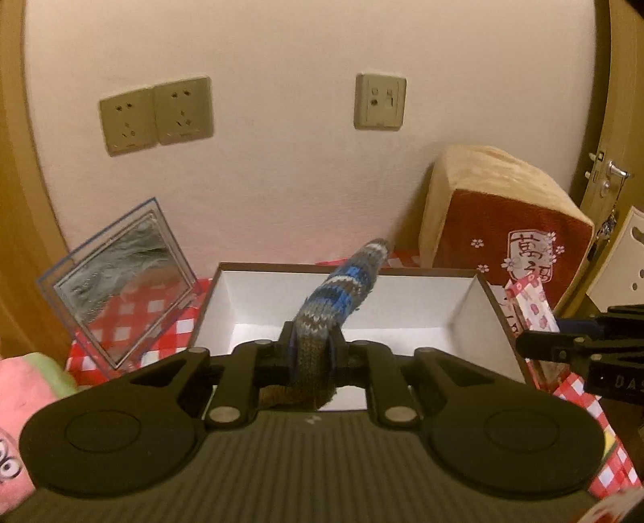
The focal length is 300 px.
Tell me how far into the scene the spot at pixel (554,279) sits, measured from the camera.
About 13.0 in

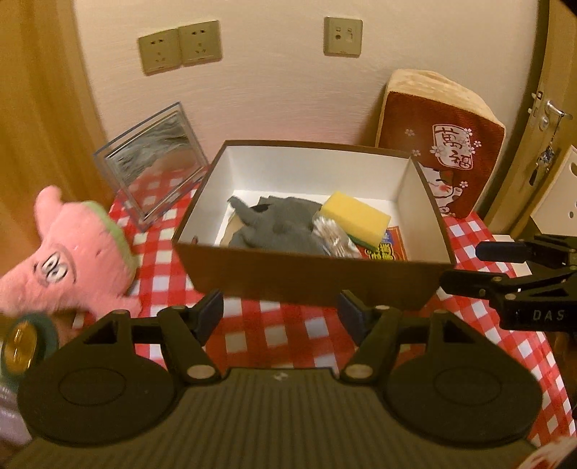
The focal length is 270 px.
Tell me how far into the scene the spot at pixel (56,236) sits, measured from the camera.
About 10.7 in

